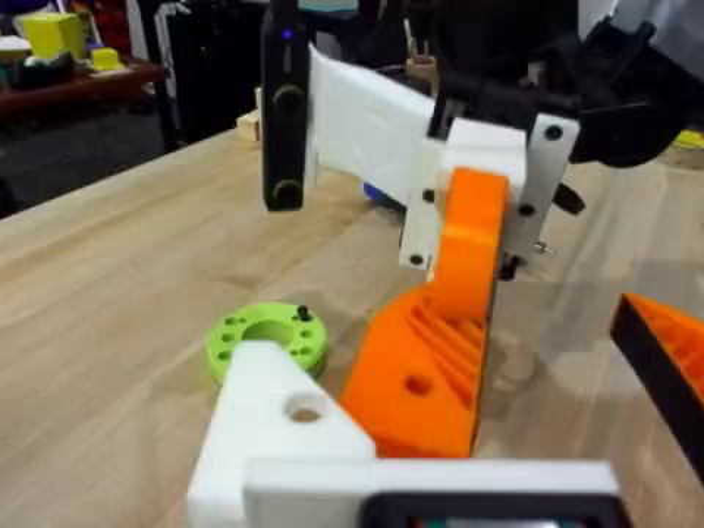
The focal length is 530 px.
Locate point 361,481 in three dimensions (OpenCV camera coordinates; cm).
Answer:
(0.2, 4.1, 10.0)

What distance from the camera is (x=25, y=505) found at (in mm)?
306

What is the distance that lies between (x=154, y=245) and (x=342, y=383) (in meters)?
0.268

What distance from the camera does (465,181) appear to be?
0.621 ft

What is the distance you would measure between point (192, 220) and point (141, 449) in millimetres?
298

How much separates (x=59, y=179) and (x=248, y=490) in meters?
2.945

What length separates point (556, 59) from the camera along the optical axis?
0.299 m

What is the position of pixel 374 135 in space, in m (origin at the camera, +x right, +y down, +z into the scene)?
(0.013, -0.071, 0.294)

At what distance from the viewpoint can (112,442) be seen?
342mm

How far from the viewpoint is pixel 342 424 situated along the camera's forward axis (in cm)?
14.8

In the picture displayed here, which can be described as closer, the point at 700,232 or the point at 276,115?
the point at 276,115

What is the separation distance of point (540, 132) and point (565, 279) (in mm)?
304

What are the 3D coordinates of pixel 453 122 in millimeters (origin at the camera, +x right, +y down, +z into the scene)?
(48, -67, 250)

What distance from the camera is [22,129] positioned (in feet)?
10.658

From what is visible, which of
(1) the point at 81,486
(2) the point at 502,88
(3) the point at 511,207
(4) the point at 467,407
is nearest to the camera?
(4) the point at 467,407

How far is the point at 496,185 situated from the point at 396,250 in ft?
1.157

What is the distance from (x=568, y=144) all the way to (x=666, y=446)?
232 mm

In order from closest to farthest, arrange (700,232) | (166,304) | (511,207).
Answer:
(511,207), (166,304), (700,232)

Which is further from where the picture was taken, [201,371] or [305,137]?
[201,371]

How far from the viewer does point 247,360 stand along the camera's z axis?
0.511ft

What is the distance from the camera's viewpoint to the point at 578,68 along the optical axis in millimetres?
293

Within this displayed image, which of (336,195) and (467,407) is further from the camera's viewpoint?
(336,195)

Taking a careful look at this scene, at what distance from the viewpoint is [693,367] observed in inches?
6.45
